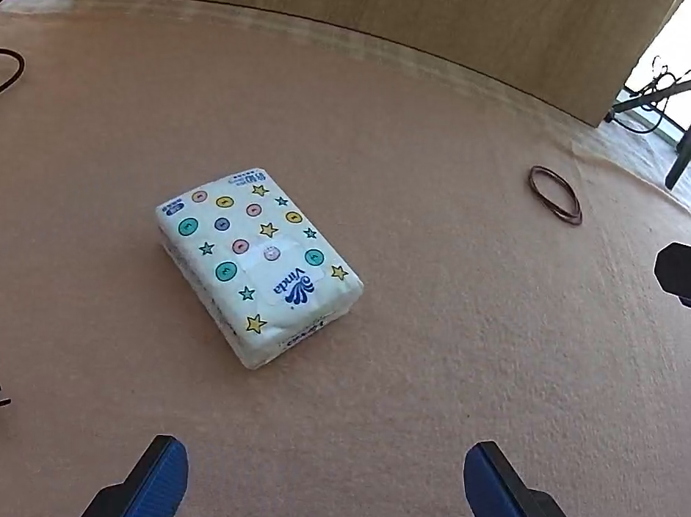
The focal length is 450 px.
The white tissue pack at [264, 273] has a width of 5.4 cm.
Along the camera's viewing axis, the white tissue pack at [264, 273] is 16.4 cm out.
